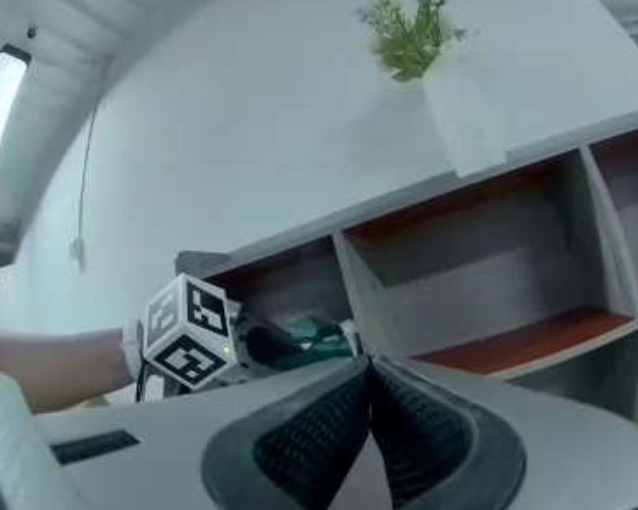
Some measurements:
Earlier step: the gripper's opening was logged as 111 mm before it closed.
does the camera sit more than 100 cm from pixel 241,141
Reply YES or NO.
NO
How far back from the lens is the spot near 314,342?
Approximately 35.8 cm
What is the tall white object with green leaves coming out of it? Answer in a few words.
A vase with a plant
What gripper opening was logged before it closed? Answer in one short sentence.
The logged gripper opening was 111 mm.
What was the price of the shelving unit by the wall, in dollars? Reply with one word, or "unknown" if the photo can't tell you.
Unknown
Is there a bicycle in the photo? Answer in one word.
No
